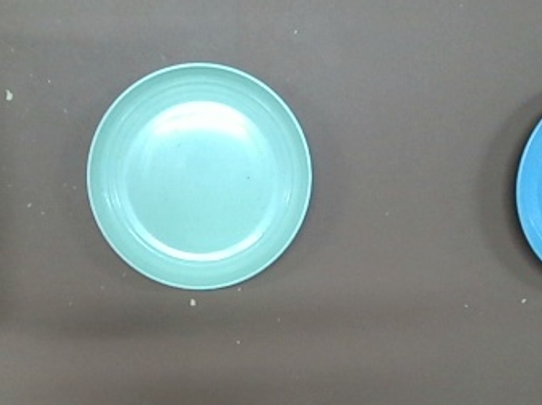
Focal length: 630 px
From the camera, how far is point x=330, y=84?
576 millimetres.
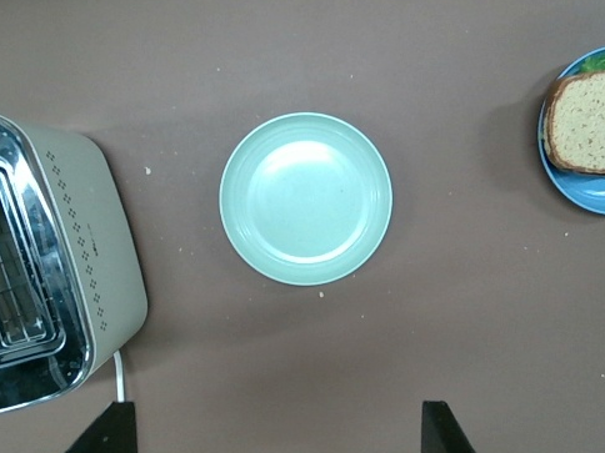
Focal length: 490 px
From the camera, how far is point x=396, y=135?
575 millimetres.
